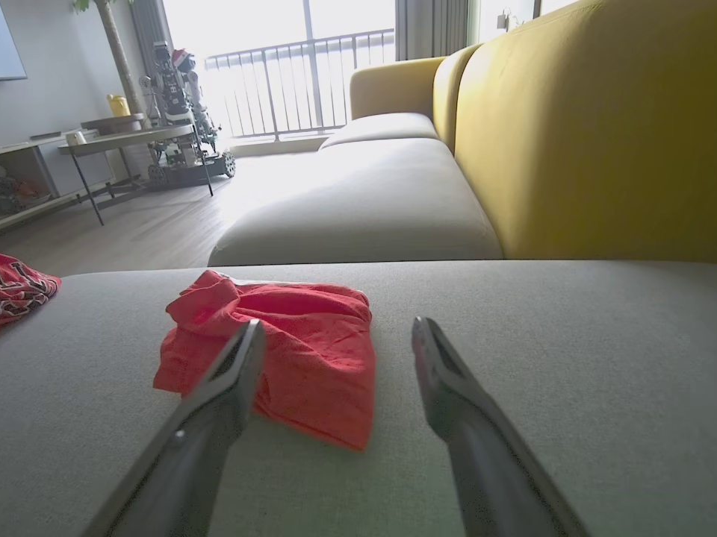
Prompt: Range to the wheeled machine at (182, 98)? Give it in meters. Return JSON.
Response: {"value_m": 2.52}

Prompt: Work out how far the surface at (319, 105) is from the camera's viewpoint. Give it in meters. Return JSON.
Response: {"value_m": 3.46}

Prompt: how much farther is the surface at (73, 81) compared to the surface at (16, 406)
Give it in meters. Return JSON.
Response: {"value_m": 2.30}

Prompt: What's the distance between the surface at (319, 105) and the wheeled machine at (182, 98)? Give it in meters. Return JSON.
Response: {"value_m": 1.32}

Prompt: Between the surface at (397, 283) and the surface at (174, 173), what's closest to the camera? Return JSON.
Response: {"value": "surface at (397, 283)"}

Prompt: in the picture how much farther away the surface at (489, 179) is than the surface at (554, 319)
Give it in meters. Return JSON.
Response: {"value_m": 0.42}

